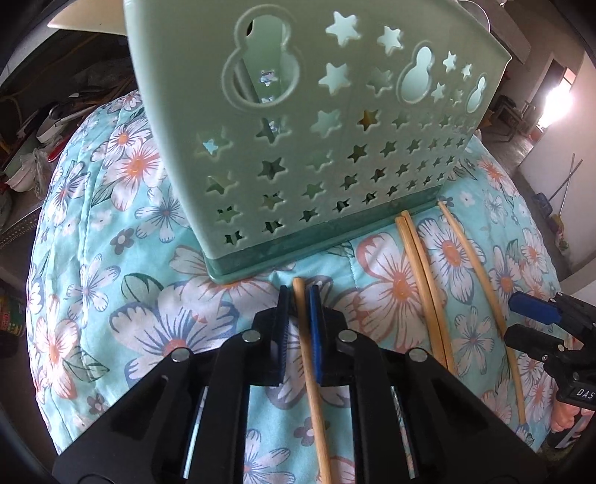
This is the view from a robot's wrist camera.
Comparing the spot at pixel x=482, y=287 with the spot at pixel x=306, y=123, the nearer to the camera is the spot at pixel x=306, y=123.
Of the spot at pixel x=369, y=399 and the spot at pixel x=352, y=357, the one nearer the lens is the spot at pixel x=369, y=399.
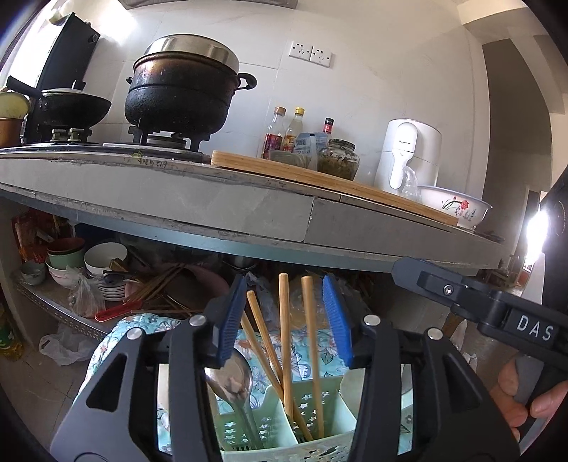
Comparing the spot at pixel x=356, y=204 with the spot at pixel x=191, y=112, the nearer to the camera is the spot at pixel x=356, y=204.
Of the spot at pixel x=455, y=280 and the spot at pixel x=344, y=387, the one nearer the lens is the spot at pixel x=455, y=280.
